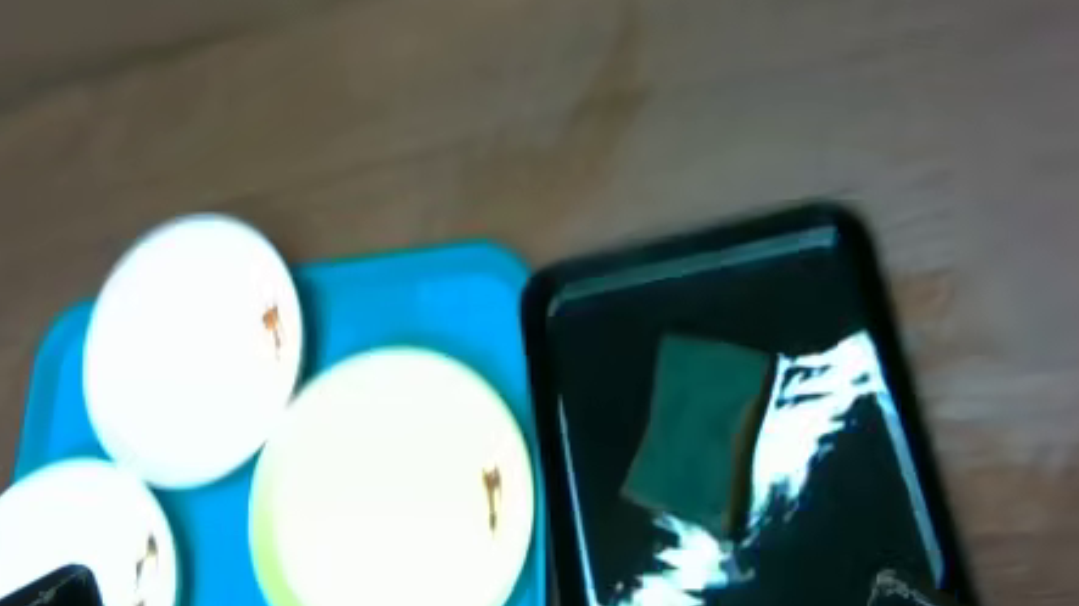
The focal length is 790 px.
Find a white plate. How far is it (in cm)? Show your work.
Position in the image: (191, 361)
Opposite edges: (119, 462), (264, 237)
Apparent span = sqrt((264 - 119)^2 + (462 - 237)^2) = 268 px
True span: about 19.0 cm
Distance = focal length * true span / apparent span = 790 * 19.0 / 268 = 56.0 cm
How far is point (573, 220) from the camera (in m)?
0.496
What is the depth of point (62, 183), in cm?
69.1
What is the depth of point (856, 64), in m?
0.456
